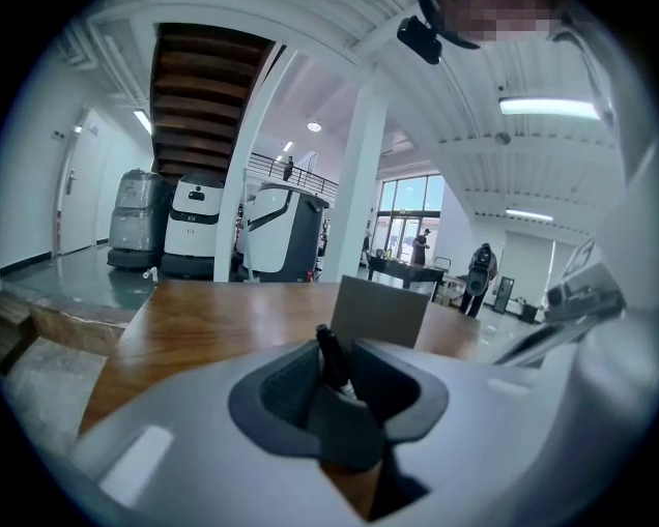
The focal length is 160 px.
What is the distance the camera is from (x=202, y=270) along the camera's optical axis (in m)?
1.375

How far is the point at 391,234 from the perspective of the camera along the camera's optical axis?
6.781 m

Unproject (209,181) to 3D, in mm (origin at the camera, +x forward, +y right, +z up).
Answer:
(1252, -1213, 825)

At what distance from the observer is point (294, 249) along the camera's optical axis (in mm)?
1400

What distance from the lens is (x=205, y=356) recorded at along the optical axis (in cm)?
17.5

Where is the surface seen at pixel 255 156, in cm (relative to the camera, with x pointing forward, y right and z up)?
(524.8, -300.5, 429.9)

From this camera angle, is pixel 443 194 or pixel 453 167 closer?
pixel 453 167

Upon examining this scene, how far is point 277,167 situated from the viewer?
5.827m

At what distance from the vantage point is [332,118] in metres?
4.517

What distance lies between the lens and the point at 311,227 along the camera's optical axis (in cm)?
145.8

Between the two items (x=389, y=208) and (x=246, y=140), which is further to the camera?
(x=389, y=208)

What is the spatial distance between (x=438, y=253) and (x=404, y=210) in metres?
2.542

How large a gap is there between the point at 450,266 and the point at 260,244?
18.357 feet

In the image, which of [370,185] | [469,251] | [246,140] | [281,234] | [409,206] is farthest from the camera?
[409,206]

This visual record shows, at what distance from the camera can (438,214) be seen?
203.70 inches

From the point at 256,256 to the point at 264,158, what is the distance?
6.352 m

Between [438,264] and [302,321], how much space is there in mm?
5794
